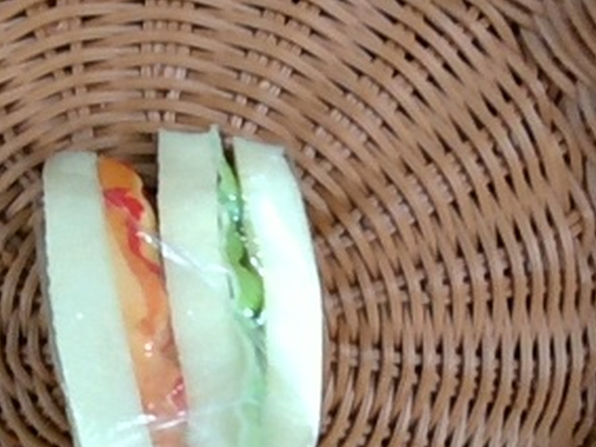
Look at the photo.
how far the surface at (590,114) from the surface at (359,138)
5.2cm
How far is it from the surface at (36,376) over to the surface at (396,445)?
9.0cm
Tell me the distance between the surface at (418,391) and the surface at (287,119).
7.2cm
